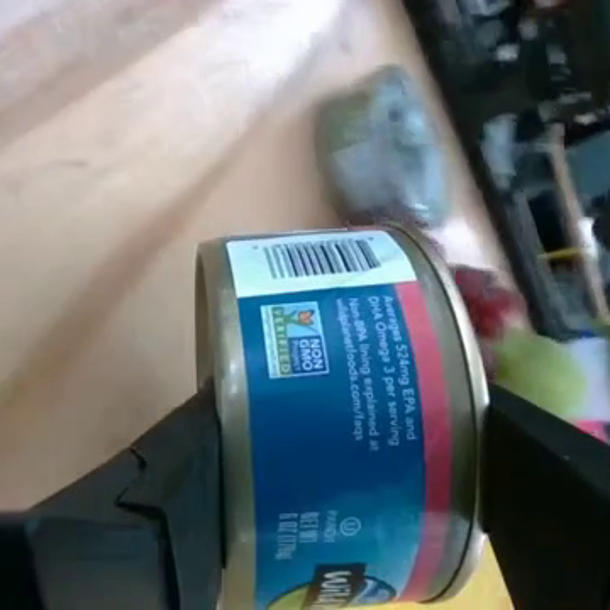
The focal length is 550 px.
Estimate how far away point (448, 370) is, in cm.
9.3
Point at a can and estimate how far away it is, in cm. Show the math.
Location: (336, 344)
Edge pixels: (223, 428), (485, 408)
Size in pixels = √((485 - 223)² + (428 - 408)²) = 263 px
True size ≈ 4.3 cm
Distance from the camera = focal length · true size / size in pixels = 550 · 4.3 / 263 = 9.0 cm
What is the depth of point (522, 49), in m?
0.45
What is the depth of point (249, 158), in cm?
22.5
